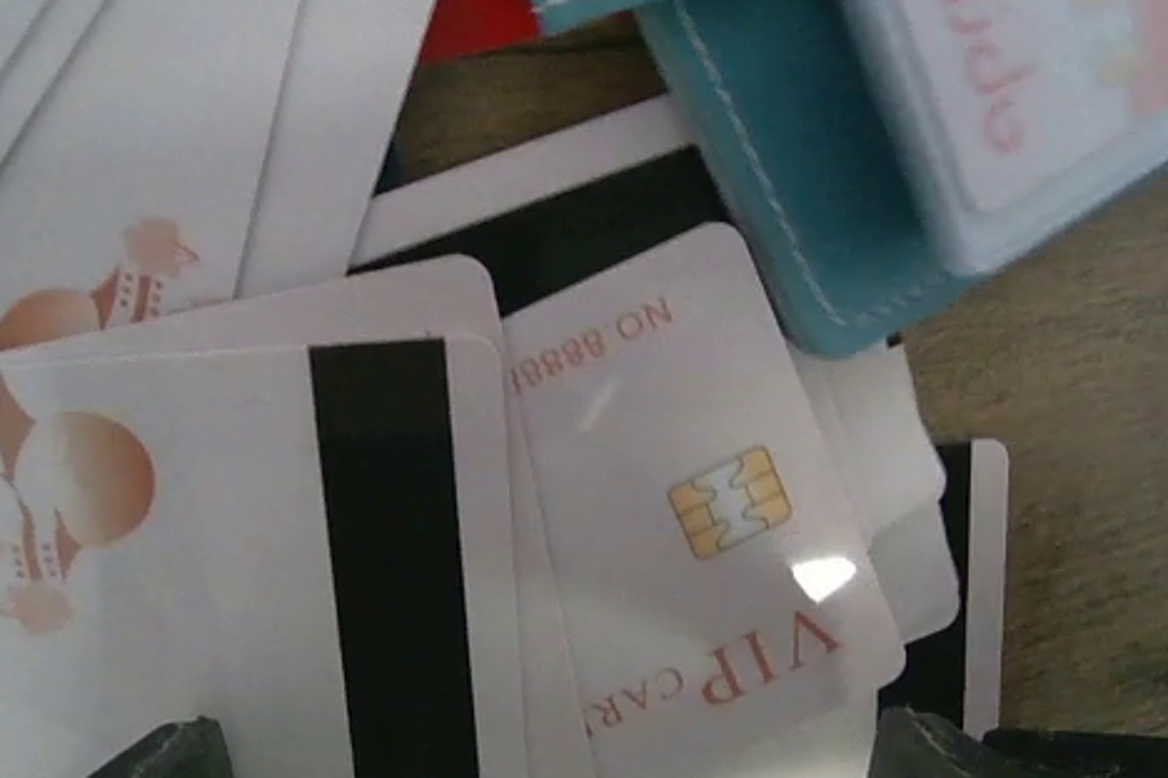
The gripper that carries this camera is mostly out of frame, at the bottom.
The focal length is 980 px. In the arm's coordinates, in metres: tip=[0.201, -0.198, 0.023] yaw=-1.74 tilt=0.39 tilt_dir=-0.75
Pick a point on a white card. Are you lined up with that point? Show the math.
White card: at (118, 213)
Going straight down, the gripper lands at: (533, 735)
Error right in the picture ≈ -0.040 m
Error up in the picture ≈ 0.054 m
Picture right, in the arm's axes = (cos(yaw), sin(yaw)) = (cos(-1.74), sin(-1.74)) = (-0.168, -0.986)
Picture up, in the arm's axes = (-sin(yaw), cos(yaw)) = (0.986, -0.168)
Move = error right * picture right + error up * picture up = -0.040 * (-0.168, -0.986) + 0.054 * (0.986, -0.168) = (0.060, 0.030) m
Target = tip + move = (0.201, -0.198) + (0.060, 0.030) = (0.261, -0.168) m
Length of the move = sqrt(0.060^2 + 0.030^2) = 0.067 m
Lined up (within 0.02 m)? 0.067 >= 0.02, so no
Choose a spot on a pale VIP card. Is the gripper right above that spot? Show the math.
Pale VIP card: at (727, 617)
Going straight down, the gripper lands at: (533, 735)
Error right in the picture ≈ 0.021 m
Error up in the picture ≈ 0.011 m
Picture right, in the arm's axes = (cos(yaw), sin(yaw)) = (cos(-1.74), sin(-1.74)) = (-0.168, -0.986)
Picture up, in the arm's axes = (-sin(yaw), cos(yaw)) = (0.986, -0.168)
Move = error right * picture right + error up * picture up = 0.021 * (-0.168, -0.986) + 0.011 * (0.986, -0.168) = (0.007, -0.023) m
Target = tip + move = (0.201, -0.198) + (0.007, -0.023) = (0.208, -0.221) m
Length of the move = sqrt(0.007^2 + (-0.023)^2) = 0.024 m
Lined up (within 0.02 m)? 0.024 >= 0.02, so no
